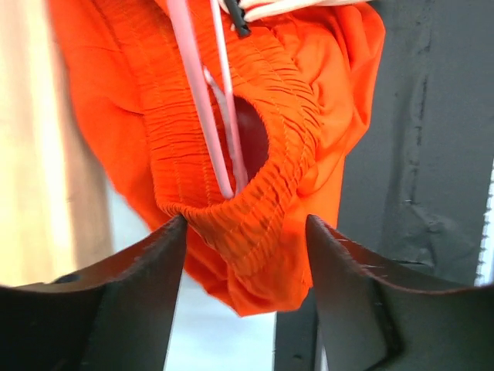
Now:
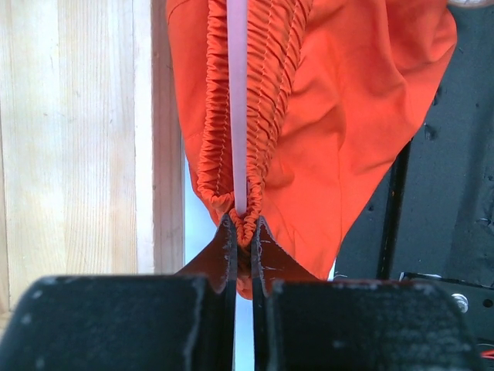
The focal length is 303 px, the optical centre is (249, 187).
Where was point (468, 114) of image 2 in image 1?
[389, 104]
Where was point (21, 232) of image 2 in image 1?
out of view
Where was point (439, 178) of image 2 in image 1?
[369, 166]
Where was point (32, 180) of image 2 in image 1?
out of view
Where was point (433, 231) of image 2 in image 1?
[366, 216]
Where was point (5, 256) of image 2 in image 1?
out of view
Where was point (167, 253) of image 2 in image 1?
hidden
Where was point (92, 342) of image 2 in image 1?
on the gripper
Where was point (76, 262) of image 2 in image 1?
out of view
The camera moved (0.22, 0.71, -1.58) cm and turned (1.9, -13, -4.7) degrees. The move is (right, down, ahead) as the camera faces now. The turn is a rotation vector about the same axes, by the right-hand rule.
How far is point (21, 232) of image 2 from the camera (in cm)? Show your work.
In image 1: out of view, so can't triangulate
Depth: about 33.3 cm
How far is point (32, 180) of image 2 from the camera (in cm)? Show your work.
In image 1: out of view, so can't triangulate
Depth: about 32.3 cm
